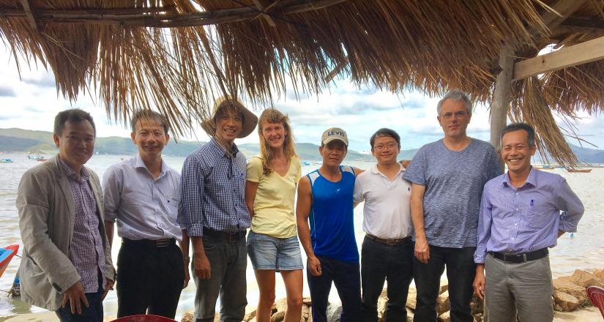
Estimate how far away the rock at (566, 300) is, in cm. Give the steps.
Edge pixels: (554, 301), (579, 301)
Physical size ≈ 24.2 cm
Apparent size = 579 - 554 = 25 px
Focal length ≈ 390 px
Depth = focal length × physical size / apparent size = 390 × 24.2 / 25 = 377.5 cm
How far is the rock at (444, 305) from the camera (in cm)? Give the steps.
Edge pixels: (447, 290), (437, 316)
Physical size ≈ 25.5 cm
Apparent size = √((447 - 437)² + (316 - 290)²) = 28 px
Depth = focal length × physical size / apparent size = 390 × 25.5 / 28 = 355.2 cm
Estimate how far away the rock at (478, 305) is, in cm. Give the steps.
Edge pixels: (475, 294), (475, 314)
Physical size ≈ 17.6 cm
Apparent size = 314 - 294 = 20 px
Depth = focal length × physical size / apparent size = 390 × 17.6 / 20 = 343.2 cm
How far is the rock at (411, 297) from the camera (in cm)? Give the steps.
Edge pixels: (414, 287), (410, 309)
Physical size ≈ 20.7 cm
Apparent size = √((414 - 410)² + (309 - 287)²) = 22 px
Depth = focal length × physical size / apparent size = 390 × 20.7 / 22 = 367.0 cm
